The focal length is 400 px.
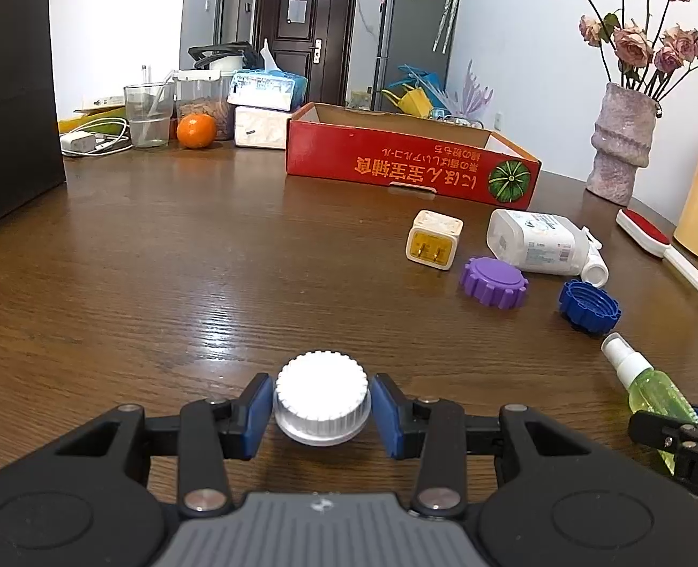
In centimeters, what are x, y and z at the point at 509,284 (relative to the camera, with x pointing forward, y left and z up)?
(28.4, -12.1, -0.1)

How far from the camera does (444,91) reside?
288.1cm

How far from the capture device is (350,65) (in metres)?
4.311

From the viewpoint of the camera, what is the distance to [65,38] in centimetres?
206.5

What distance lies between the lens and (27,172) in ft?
1.122

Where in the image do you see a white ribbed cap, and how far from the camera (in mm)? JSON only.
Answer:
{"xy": [322, 405], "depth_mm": 143}

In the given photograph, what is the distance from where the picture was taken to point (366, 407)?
15.0 cm

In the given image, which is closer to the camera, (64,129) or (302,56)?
(64,129)

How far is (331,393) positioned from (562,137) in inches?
61.43

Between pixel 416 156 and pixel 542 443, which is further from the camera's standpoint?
pixel 416 156

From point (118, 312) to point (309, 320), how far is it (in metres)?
0.123

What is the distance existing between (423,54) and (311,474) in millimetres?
3302

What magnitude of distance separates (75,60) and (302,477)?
3.405 meters

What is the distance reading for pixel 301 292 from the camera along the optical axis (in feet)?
0.891

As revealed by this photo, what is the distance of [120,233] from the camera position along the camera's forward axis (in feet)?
1.030

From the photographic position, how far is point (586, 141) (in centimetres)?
116.1

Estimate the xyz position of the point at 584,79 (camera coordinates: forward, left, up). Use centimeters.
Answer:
(113.5, -86.8, 73.6)
